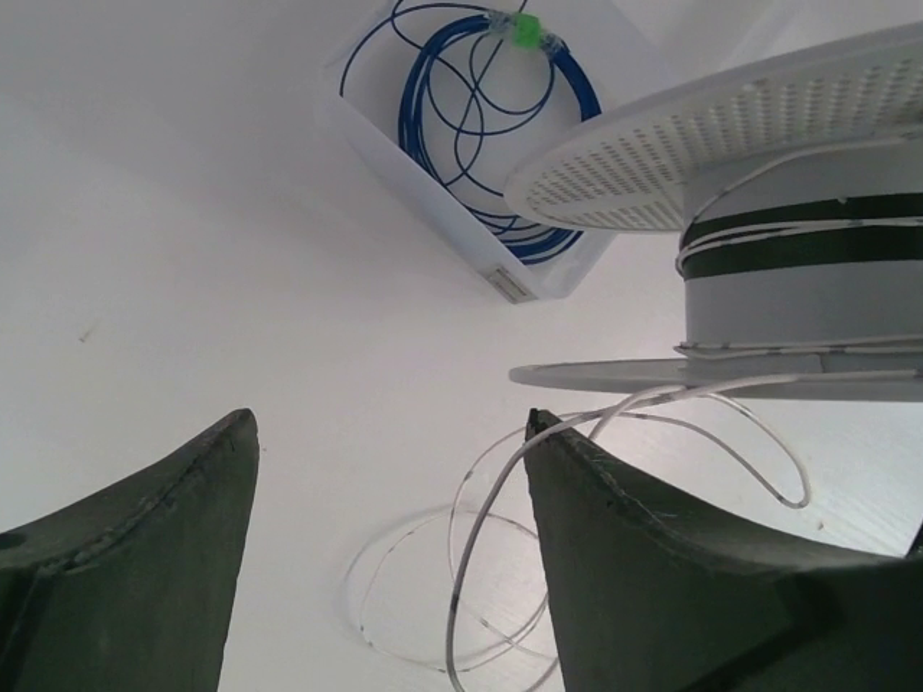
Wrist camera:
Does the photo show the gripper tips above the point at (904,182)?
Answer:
no
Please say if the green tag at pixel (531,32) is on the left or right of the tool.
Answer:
right
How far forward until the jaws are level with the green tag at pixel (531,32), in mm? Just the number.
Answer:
288
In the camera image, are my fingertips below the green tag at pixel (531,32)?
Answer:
yes
